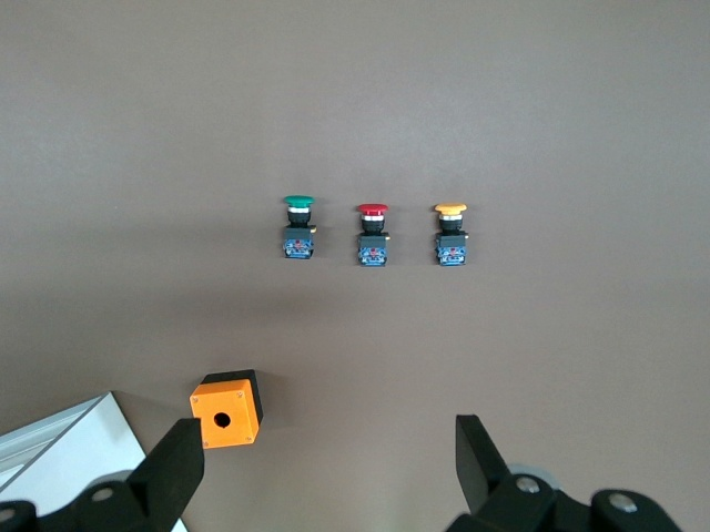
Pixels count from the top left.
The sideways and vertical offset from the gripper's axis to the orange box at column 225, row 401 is 16 cm to the left and 16 cm down.
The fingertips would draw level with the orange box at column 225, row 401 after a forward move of 38 cm.
